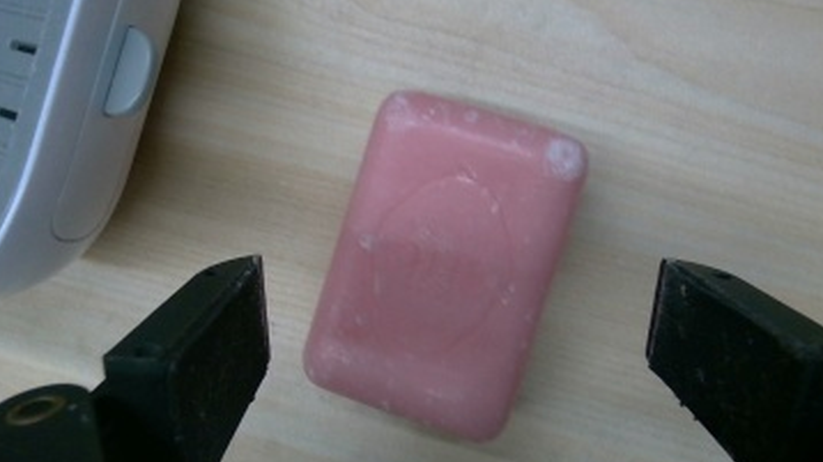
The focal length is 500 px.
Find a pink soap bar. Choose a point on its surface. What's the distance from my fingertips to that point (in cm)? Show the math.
Where the fingertips would meet: at (452, 281), depth ≈ 11.2 cm
Pink soap bar: at (472, 178), depth ≈ 11.8 cm
Ahead = object depth − fingertip depth = 11.8 − 11.2 = 0.6 cm
Right of the fingertips ≈ 0.5 cm
Down from the fingertips ≈ -2.4 cm
Straight-line distance = √(ahead² + right² + down²) = √(0.6² + 0.5² + (-2.4)²) = 2.5 cm
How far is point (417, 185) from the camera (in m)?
0.12
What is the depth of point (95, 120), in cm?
11.8
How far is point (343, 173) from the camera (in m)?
0.15
